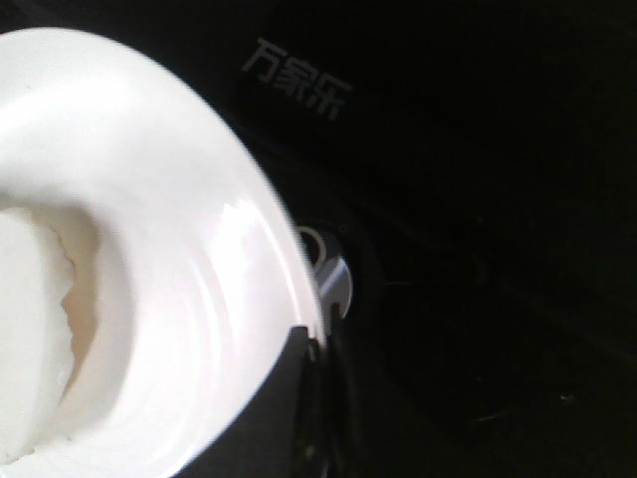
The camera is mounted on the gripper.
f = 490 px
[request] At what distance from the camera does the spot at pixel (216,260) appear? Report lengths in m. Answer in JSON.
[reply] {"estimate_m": 0.147}
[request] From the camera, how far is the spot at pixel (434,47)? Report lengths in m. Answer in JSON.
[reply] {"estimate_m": 0.181}
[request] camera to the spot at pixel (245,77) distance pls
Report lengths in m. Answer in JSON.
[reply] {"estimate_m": 0.200}
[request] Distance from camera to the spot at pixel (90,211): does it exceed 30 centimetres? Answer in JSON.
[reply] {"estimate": false}
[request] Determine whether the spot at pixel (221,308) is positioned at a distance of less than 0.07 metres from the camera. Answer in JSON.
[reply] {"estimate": false}
